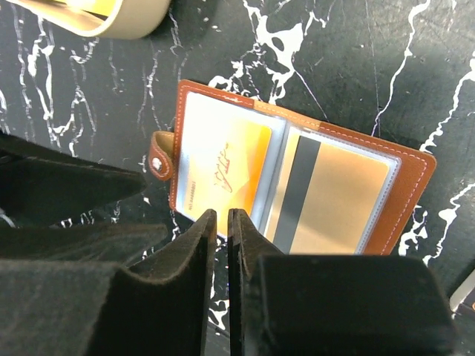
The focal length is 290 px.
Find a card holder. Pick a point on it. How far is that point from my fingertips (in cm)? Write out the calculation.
Where the fingertips would meet: pixel (222, 213), depth ≈ 14.9 cm
Card holder: pixel (332, 189), depth ≈ 16.2 cm
Forward = object depth − fingertip depth = 16.2 − 14.9 = 1.3 cm
Right of the fingertips ≈ 6.0 cm
Down from the fingertips ≈ -1.2 cm
Distance = √(forward² + right² + down²) = √(1.3² + 6.0² + (-1.2)²) = 6.3 cm
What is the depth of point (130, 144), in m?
0.247
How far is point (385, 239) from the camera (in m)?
0.159
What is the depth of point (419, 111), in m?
0.138
